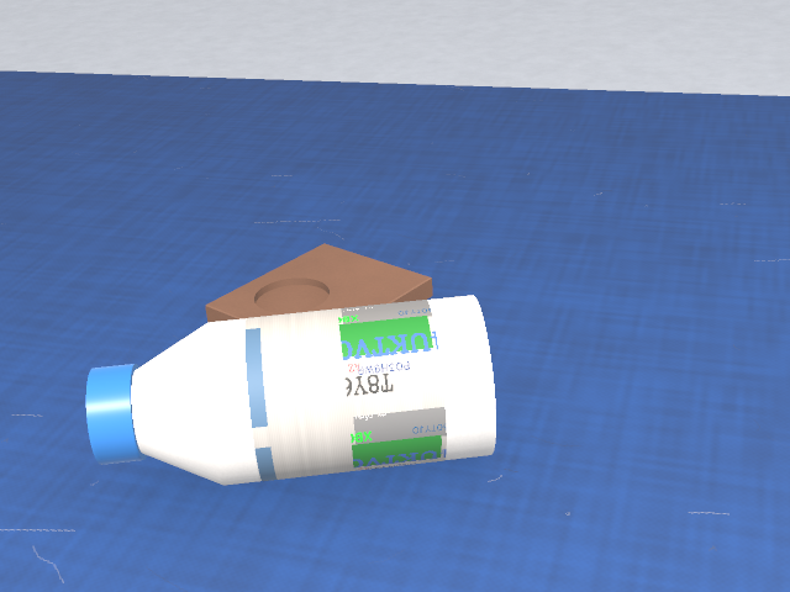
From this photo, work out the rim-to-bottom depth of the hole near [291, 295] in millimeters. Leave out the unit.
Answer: 3
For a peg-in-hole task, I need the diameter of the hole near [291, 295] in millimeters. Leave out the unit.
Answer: 31
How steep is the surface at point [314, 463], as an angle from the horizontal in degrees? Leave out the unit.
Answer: 66
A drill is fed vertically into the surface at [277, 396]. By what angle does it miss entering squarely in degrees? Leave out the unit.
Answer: 58
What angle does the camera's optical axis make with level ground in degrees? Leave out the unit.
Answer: 28
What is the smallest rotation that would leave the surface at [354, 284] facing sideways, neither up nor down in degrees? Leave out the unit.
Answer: 90
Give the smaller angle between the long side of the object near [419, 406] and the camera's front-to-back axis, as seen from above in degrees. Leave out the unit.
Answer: 86
